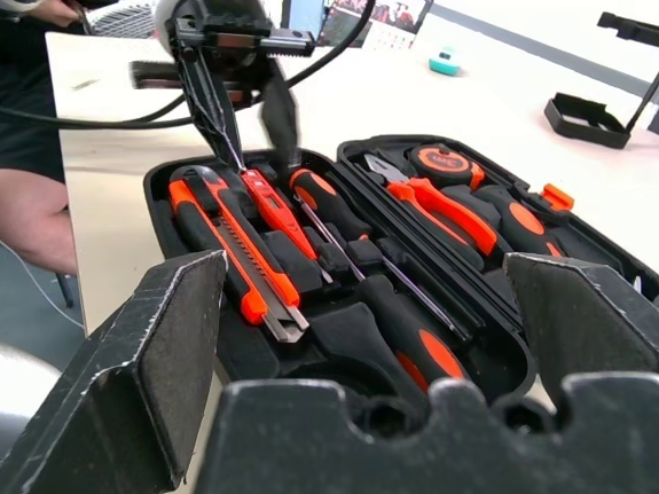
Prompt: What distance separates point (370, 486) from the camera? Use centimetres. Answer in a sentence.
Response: Seen from the camera, point (370, 486) lies at a depth of 4.0 centimetres.

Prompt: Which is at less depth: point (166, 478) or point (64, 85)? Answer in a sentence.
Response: Between point (166, 478) and point (64, 85), the one closer to the camera is point (166, 478).

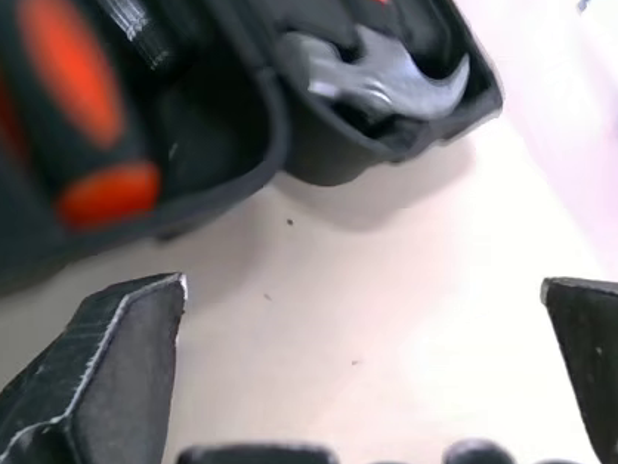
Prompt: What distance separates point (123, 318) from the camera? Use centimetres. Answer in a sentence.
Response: Seen from the camera, point (123, 318) lies at a depth of 7.5 centimetres.

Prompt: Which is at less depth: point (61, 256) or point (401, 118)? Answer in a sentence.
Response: Between point (61, 256) and point (401, 118), the one closer to the camera is point (61, 256).

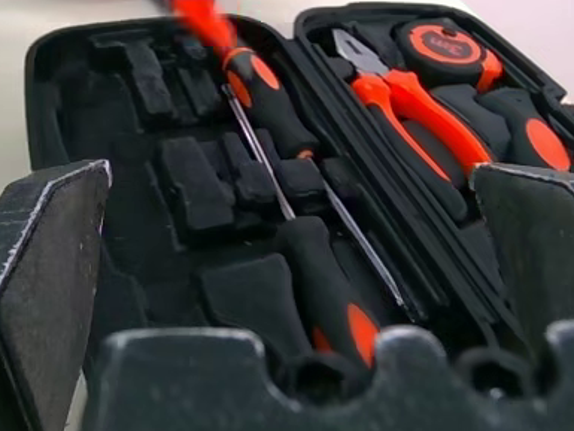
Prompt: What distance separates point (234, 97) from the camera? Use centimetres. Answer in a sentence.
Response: Seen from the camera, point (234, 97) lies at a depth of 29.0 centimetres.

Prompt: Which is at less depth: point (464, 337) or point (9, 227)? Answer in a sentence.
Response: Between point (464, 337) and point (9, 227), the one closer to the camera is point (9, 227).

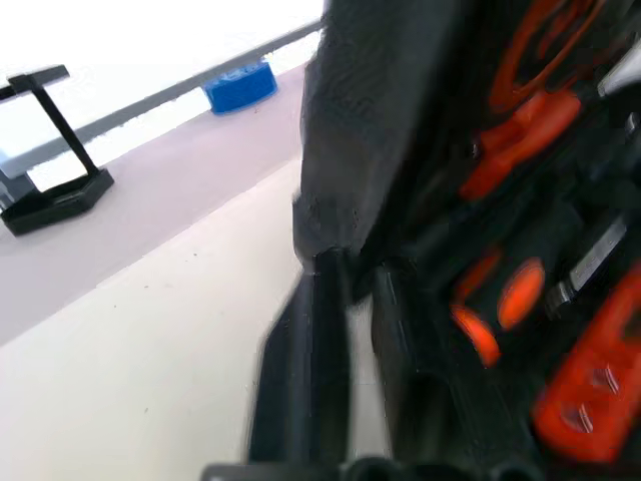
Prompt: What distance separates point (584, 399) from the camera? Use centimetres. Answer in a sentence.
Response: Seen from the camera, point (584, 399) lies at a depth of 10.6 centimetres.

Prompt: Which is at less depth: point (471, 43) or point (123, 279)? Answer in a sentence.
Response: Between point (471, 43) and point (123, 279), the one closer to the camera is point (471, 43).

